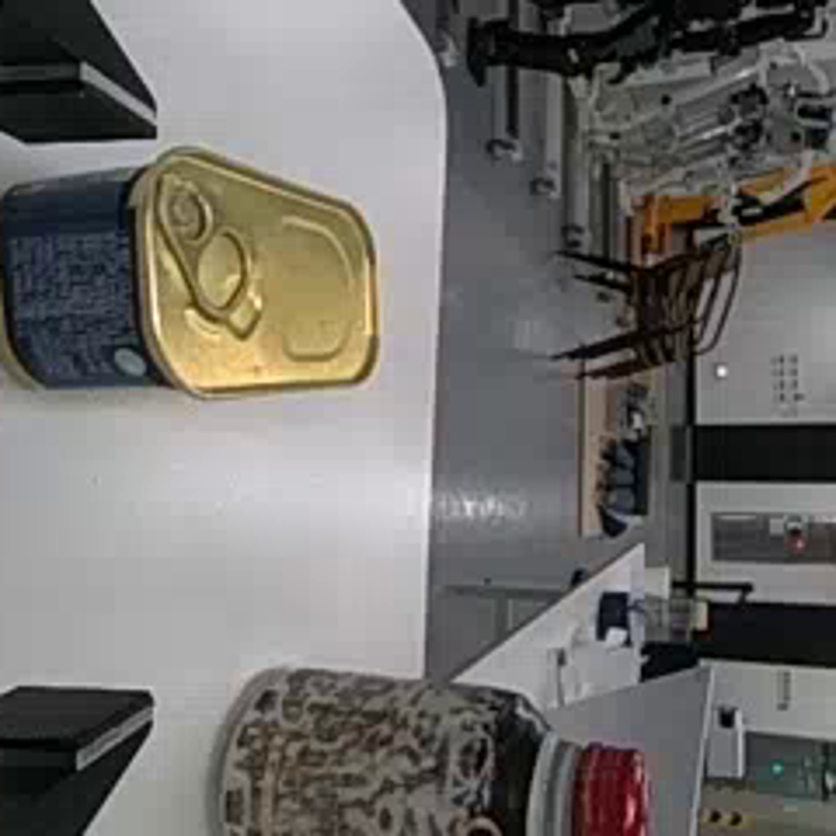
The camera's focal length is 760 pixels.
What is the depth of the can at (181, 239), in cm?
16.4
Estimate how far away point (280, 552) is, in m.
0.281
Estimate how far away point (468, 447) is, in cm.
302.0
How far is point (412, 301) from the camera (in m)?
0.396
